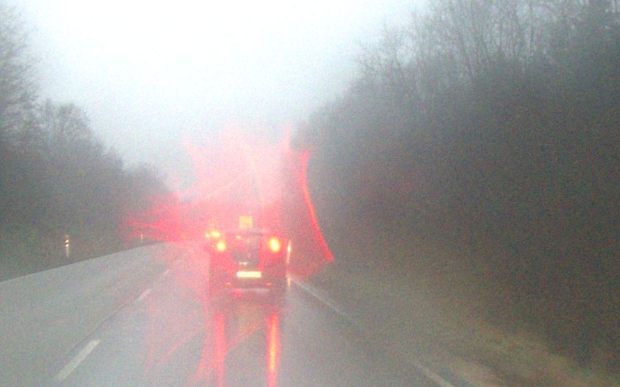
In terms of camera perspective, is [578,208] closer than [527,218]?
Yes

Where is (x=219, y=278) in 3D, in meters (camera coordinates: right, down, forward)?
(-1.89, 1.68, 23.37)

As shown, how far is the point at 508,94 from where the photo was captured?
31.4 m

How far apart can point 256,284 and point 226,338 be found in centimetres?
124

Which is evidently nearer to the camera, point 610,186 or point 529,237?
point 610,186

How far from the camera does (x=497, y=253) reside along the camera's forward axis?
28.7m

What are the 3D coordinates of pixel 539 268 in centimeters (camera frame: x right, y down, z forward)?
(465, 146, 2316)

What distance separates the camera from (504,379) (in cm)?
1179

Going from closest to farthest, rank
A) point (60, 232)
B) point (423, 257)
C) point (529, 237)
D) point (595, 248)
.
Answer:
point (595, 248)
point (529, 237)
point (423, 257)
point (60, 232)

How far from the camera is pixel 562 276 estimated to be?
22.7 meters

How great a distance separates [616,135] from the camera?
23301 millimetres

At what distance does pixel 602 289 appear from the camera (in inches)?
875

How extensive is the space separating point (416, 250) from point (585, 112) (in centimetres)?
1113

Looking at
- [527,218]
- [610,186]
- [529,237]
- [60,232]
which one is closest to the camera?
[610,186]

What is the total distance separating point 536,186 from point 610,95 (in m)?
4.71

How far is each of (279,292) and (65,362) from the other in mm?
11467

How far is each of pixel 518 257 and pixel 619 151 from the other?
6.00 meters

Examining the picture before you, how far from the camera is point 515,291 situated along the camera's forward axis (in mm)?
26955

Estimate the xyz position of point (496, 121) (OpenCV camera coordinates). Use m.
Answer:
(4.96, -1.83, 30.39)

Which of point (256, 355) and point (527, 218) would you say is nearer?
point (256, 355)

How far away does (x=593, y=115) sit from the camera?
77.9ft

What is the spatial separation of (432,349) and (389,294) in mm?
9603

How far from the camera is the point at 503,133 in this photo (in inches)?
1196
